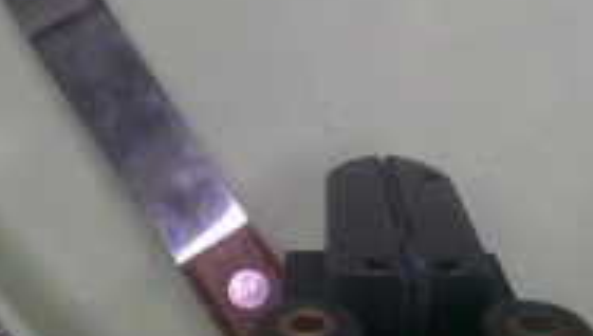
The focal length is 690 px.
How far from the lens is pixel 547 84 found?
12.3cm

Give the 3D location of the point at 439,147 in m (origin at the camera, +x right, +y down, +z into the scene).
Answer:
(0.025, -0.004, 0.119)

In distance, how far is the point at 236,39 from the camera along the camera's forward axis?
0.13 m

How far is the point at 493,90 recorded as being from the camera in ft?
0.40

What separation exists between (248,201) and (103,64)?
0.04 meters

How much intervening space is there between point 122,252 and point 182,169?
0.02 m

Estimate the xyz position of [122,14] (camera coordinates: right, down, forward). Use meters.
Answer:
(-0.032, -0.028, 0.128)

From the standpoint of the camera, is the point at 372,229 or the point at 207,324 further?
the point at 207,324

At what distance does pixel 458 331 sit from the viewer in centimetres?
7.6

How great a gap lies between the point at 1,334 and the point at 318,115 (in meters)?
0.06

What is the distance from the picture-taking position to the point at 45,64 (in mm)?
123

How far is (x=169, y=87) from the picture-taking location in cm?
12.3

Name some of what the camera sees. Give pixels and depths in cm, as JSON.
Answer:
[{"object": "steak knife", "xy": [84, 68], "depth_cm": 12.2}]

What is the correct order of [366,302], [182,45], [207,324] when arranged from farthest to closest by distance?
1. [182,45]
2. [207,324]
3. [366,302]

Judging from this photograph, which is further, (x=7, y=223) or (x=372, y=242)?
(x=7, y=223)

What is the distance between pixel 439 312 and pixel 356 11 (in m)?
0.07

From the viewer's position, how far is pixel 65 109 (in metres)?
0.12

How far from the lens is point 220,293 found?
97 mm
